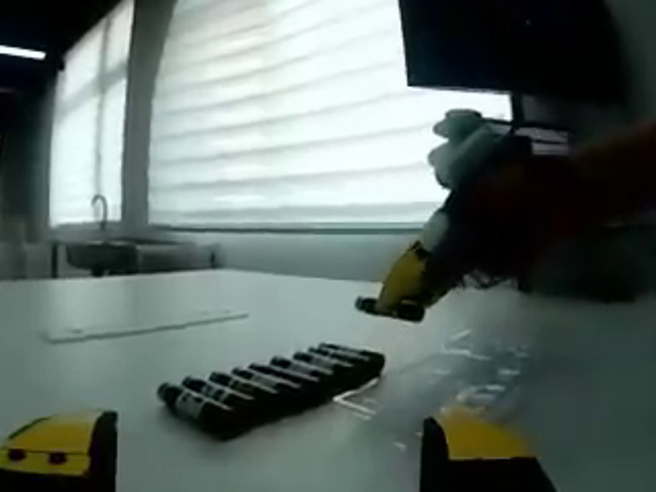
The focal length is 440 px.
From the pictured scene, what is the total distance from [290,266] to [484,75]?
991 mm

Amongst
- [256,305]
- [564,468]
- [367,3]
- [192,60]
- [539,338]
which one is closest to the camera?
[564,468]

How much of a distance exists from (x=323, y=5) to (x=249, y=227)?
924 mm

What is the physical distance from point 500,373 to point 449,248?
0.405ft

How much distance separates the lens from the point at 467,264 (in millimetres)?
361

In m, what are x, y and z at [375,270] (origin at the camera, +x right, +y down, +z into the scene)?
(0.150, 0.077, 1.363)

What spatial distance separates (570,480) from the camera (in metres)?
0.174

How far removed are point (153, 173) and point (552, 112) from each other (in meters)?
1.953

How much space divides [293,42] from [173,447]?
5.152 ft

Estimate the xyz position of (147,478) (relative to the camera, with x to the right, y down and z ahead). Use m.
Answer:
(-0.100, 0.136, 0.209)

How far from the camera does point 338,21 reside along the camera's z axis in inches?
54.97

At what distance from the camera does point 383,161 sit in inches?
52.86

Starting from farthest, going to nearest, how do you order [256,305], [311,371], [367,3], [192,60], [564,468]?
[192,60]
[367,3]
[256,305]
[311,371]
[564,468]

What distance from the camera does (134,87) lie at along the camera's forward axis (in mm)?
2272

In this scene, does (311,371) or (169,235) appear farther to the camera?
(169,235)

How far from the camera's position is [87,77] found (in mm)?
2738

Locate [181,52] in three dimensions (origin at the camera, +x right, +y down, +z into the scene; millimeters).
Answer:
(-715, -994, 1967)

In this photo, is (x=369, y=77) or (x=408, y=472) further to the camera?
(x=369, y=77)

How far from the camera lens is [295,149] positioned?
1567 mm

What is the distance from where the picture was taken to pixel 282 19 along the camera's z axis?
154.6 cm

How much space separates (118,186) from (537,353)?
2.586 metres

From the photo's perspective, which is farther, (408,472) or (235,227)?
(235,227)

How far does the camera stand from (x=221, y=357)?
0.446 meters
